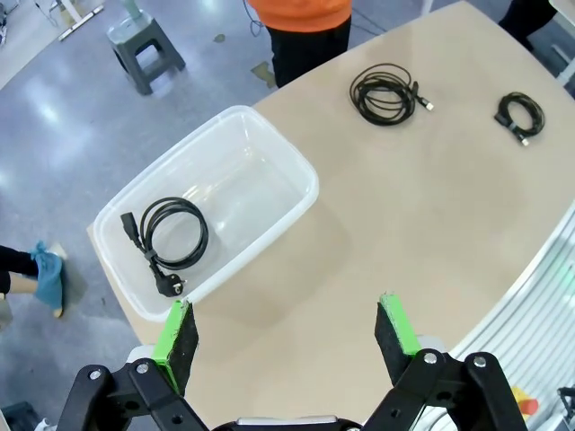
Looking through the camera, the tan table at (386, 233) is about 547 mm away.
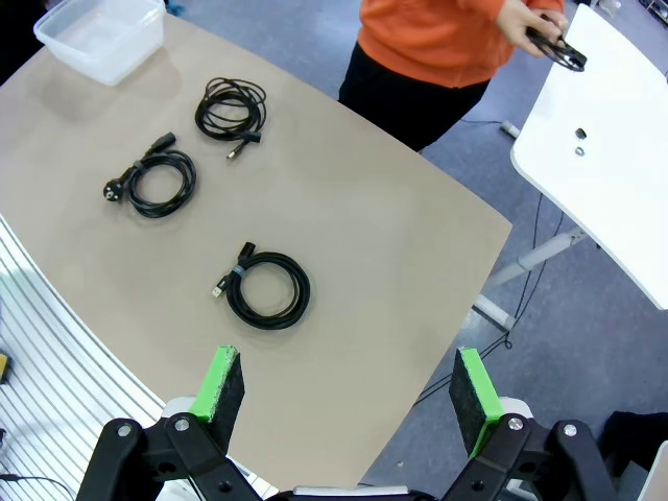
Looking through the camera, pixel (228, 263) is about 571 mm away.
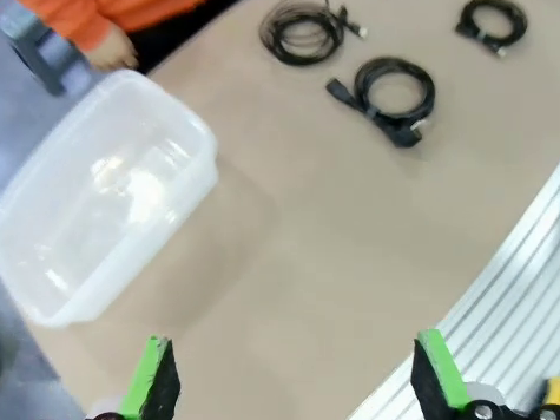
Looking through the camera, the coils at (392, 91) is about 633 mm away.
